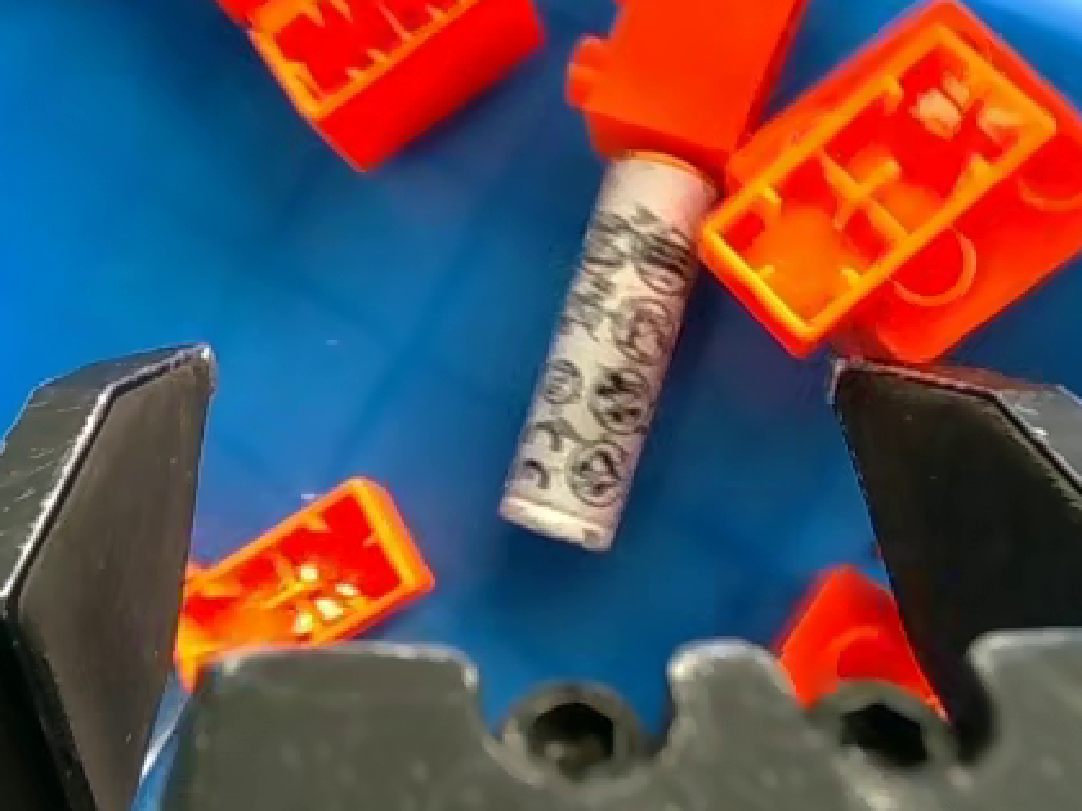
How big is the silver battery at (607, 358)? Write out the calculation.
True span ≈ 4.8 cm
Opposite edges: (552, 537), (669, 161)
Span in pixels = √((669 − 552)² + (537 − 161)²) = 394 px
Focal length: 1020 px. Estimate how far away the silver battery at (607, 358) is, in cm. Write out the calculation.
Distance from the camera = focal length × true span / span in pixels = 1020 × 4.8 / 394 = 12.4 cm
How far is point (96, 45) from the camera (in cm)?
16.3
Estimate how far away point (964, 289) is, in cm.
10.9
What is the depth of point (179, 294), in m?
0.15
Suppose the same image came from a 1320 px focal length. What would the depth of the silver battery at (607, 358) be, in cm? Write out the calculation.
Distance from the camera = focal length × true span / span in pixels = 1320 × 4.8 / 394 = 16.1 cm
